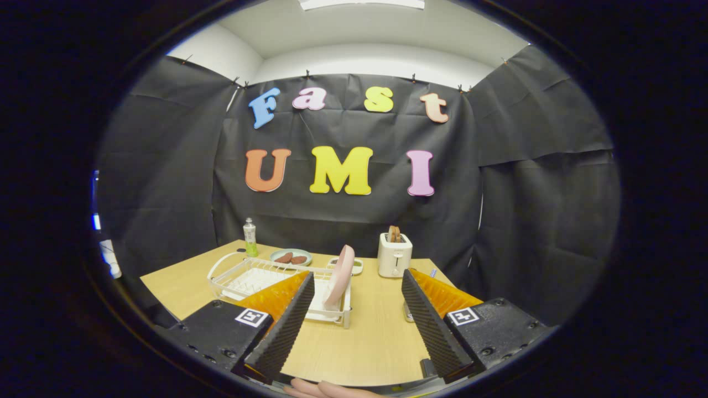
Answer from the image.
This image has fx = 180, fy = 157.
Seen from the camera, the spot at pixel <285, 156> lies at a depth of 96.1 cm.
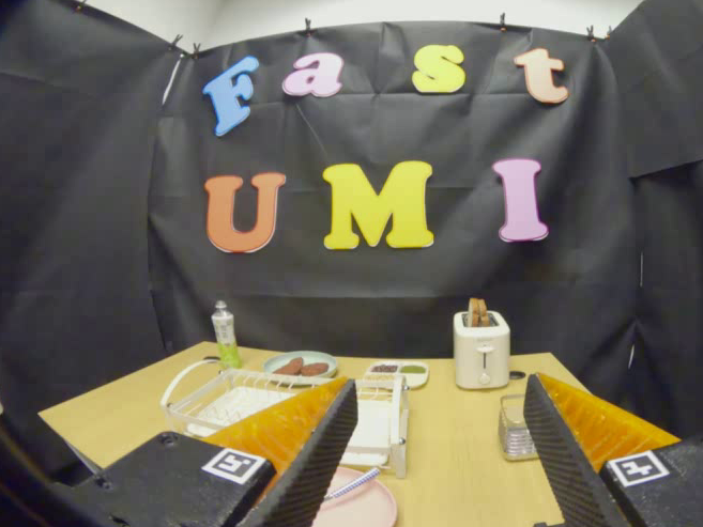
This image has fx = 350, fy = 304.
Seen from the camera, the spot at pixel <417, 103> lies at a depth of 101.4 cm.
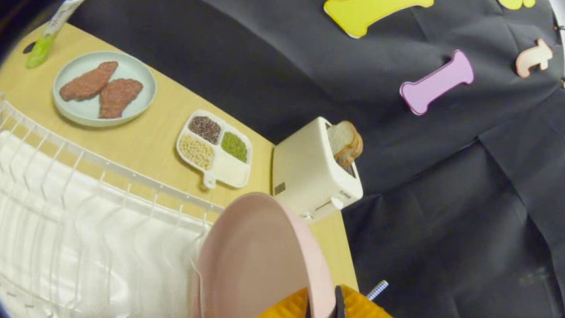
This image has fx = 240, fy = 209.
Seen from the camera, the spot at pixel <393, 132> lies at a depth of 76.7 cm.
